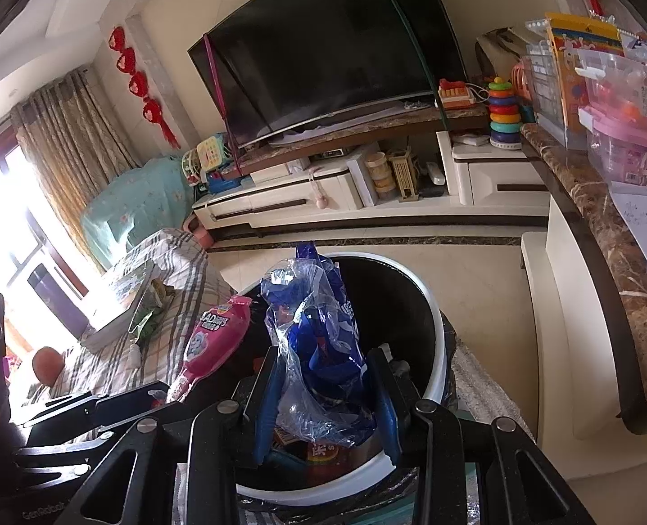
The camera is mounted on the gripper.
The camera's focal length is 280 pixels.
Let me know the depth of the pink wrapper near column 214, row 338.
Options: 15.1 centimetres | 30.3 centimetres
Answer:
15.1 centimetres
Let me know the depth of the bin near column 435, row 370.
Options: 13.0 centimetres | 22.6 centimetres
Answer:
13.0 centimetres
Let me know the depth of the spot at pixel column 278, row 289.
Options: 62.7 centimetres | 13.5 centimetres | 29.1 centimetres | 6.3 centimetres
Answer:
13.5 centimetres
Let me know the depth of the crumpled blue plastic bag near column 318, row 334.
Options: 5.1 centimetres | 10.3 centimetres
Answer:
10.3 centimetres
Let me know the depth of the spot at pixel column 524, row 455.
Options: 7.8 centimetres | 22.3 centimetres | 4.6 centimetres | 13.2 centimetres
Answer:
4.6 centimetres
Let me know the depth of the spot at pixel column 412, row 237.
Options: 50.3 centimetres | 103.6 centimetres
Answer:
103.6 centimetres
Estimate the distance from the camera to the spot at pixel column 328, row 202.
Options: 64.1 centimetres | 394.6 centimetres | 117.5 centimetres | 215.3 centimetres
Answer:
117.5 centimetres
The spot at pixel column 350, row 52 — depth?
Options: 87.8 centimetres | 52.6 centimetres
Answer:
87.8 centimetres
